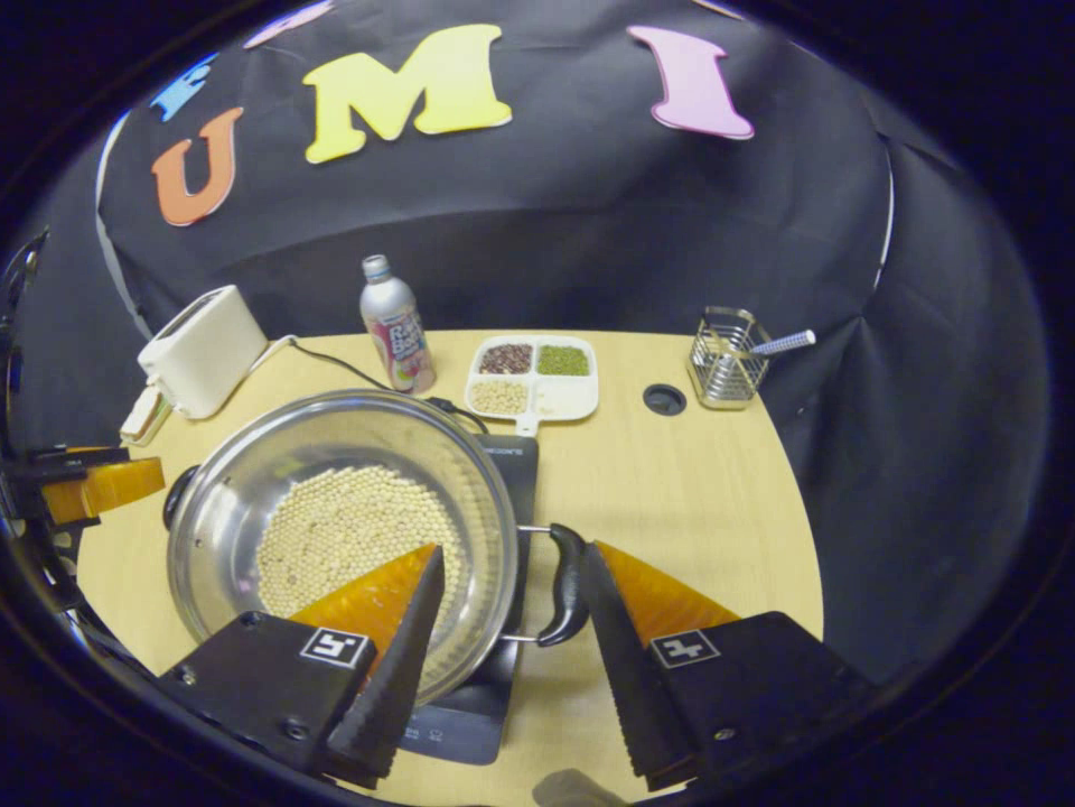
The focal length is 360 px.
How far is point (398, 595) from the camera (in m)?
0.101
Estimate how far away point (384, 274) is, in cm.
35.1
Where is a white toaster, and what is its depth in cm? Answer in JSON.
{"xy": [217, 356], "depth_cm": 45.7}
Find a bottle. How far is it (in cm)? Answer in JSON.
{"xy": [386, 298], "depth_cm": 36.5}
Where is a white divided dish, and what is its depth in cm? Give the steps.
Pixel: (560, 393)
Edges: (466, 385), (597, 385)
Apparent span = 597 − 466 = 131 px
True span ≈ 16.2 cm
Distance = focal length × true span / apparent span = 360 × 16.2 / 131 = 44.5 cm
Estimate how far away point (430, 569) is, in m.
0.122
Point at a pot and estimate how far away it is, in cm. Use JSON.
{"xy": [356, 427], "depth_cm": 26.7}
